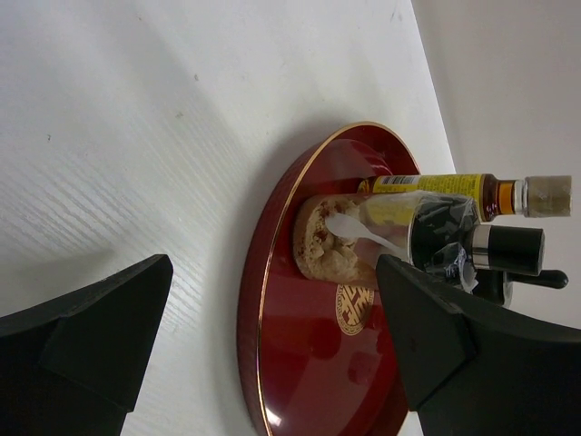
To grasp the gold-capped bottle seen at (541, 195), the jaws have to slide right.
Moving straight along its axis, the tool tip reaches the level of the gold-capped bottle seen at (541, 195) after 8.1 cm.
